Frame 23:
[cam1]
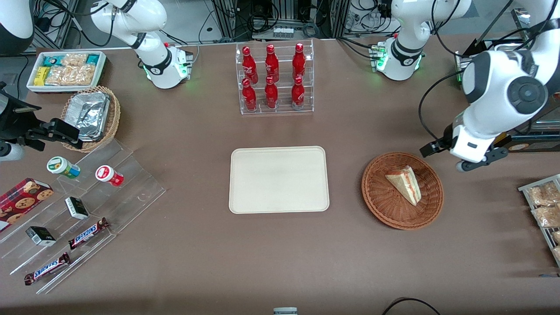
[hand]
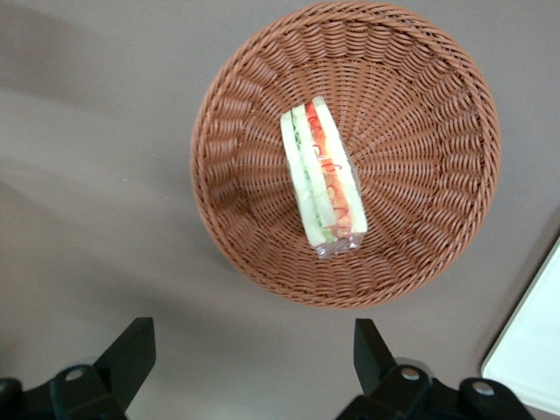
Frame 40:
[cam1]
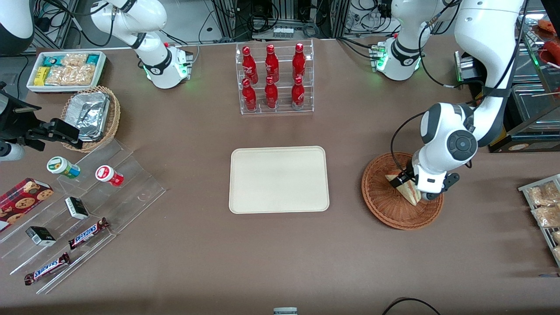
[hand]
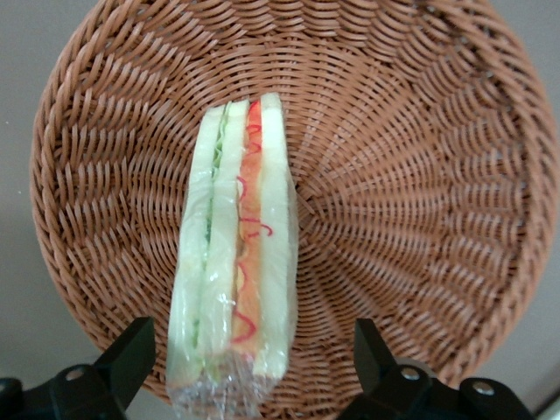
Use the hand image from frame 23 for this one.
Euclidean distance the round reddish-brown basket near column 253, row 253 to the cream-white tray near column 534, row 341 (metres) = 0.362
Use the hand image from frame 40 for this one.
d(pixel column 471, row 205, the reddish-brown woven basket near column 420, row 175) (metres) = 0.036
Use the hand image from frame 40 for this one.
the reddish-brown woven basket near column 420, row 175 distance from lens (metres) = 0.219
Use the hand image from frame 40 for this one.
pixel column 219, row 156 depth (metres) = 0.178
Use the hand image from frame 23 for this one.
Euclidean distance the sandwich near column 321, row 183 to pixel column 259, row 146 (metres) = 0.110
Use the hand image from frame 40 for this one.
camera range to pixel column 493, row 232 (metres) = 0.200
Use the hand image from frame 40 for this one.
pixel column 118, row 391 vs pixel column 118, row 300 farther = pixel column 118, row 300
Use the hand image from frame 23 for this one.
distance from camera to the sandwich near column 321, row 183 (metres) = 0.285
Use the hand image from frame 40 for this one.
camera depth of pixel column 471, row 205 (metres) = 0.211
